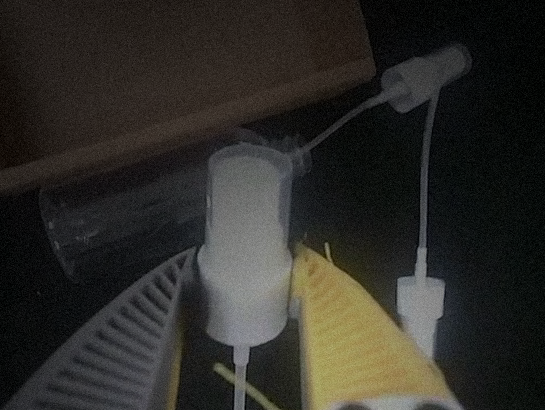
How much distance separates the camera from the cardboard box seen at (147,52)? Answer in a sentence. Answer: In this image, the depth of the cardboard box seen at (147,52) is roughly 0.263 meters.
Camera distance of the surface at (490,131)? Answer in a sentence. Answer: The distance from the camera to the surface at (490,131) is 0.303 meters.
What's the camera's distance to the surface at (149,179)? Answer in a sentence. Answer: The surface at (149,179) appears at a camera distance of 0.240 meters.
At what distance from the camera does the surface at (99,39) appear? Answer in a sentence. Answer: Measured from the camera, the surface at (99,39) is 0.259 meters away.
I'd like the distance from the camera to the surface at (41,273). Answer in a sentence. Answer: Seen from the camera, the surface at (41,273) lies at a depth of 0.246 meters.
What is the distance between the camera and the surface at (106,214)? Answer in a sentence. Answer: The z-distance from the camera to the surface at (106,214) is 0.233 meters.
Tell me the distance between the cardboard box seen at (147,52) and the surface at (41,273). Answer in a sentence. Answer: Between the cardboard box seen at (147,52) and the surface at (41,273), the distance is 0.128 meters.
